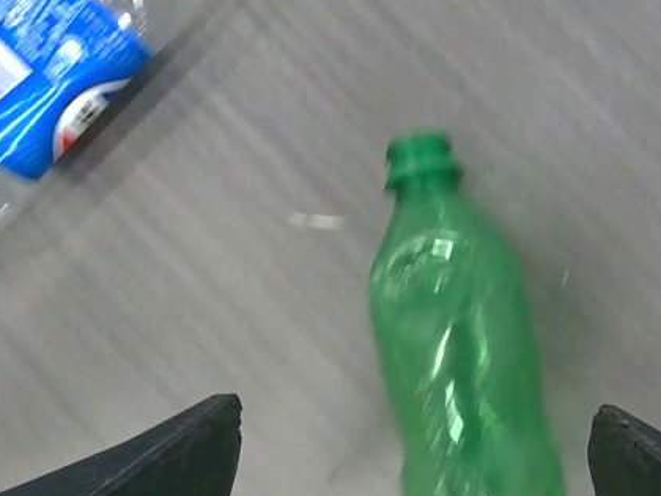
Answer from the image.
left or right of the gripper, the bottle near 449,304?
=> Right
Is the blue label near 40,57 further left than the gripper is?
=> Yep
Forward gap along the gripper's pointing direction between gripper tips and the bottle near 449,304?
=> 68mm
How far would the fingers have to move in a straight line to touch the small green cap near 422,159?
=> 122mm
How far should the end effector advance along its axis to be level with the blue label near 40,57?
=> 161mm
